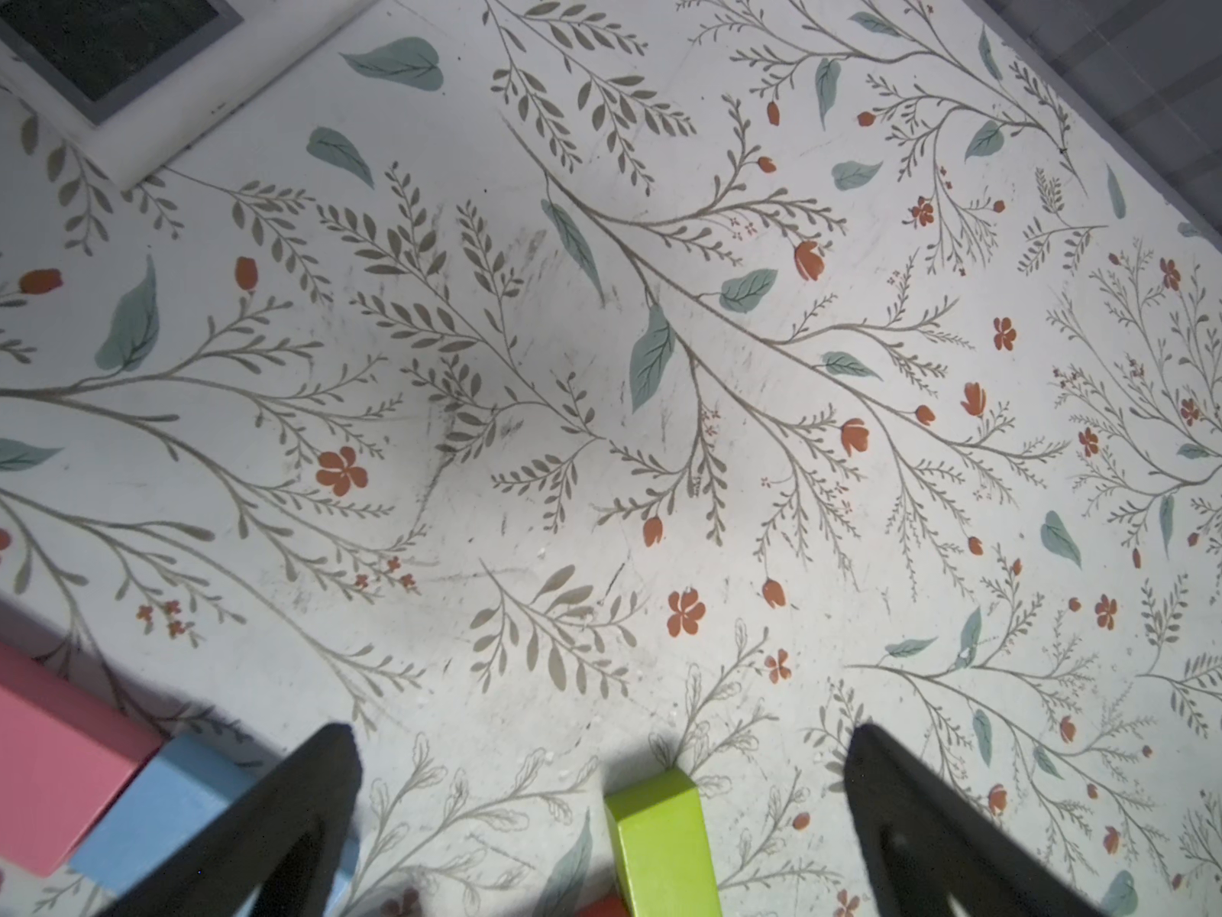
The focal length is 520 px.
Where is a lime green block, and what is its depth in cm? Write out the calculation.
Location: (657, 829)
Opposite edges: (615, 859), (707, 841)
Size in pixels = √((707 − 615)² + (859 − 841)²) = 94 px
Real size ≈ 3.1 cm
Distance from the camera = focal length × real size ÷ size in pixels = 520 × 3.1 ÷ 94 = 17.1 cm
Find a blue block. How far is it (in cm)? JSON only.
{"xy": [189, 781], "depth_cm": 13.2}
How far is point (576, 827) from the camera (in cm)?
17.4
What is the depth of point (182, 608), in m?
0.147
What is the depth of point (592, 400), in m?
0.189
